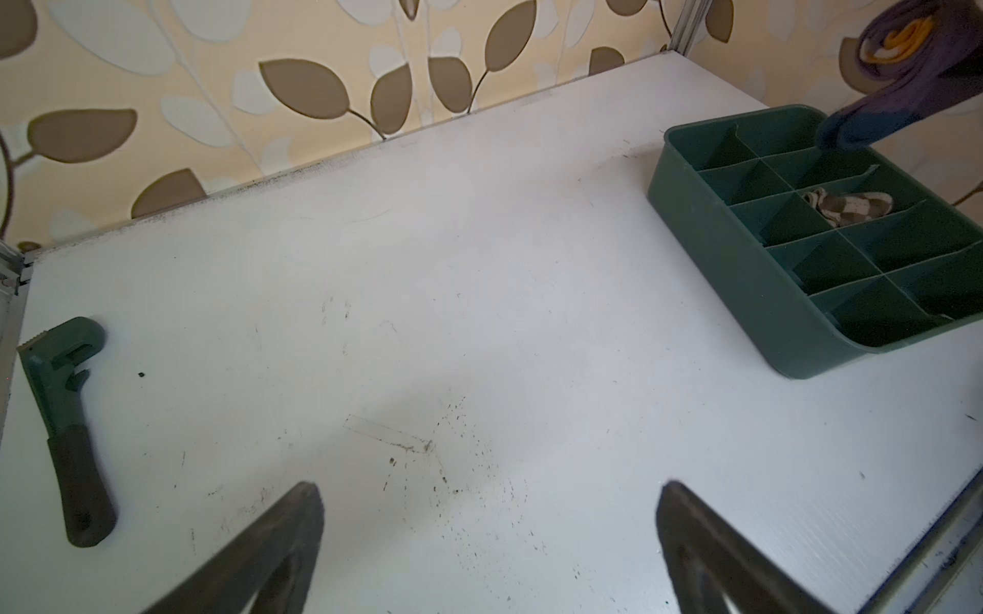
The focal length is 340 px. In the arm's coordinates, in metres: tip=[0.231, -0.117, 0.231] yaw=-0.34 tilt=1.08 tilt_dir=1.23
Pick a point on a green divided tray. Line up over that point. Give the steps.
Green divided tray: pixel (745, 297)
Going straight down, the gripper lands at: (482, 545)
Gap right in the picture ≈ 0.281 m
Gap up in the picture ≈ 0.205 m
Picture right, in the arm's axes = (cos(yaw), sin(yaw)) = (cos(-0.34), sin(-0.34)) = (0.943, -0.333)
Picture up, in the arm's axes = (-sin(yaw), cos(yaw)) = (0.333, 0.943)
Move = gap right × picture right + gap up × picture up = 0.281 × (0.943, -0.333) + 0.205 × (0.333, 0.943) = (0.333, 0.100) m
Target = tip + move = (0.231, -0.117) + (0.333, 0.100) = (0.564, -0.017) m
Distance to move = √(0.333² + 0.100²) = 0.348 m
Already lined up (within 0.02 m)? 0.348 ≥ 0.02, so no
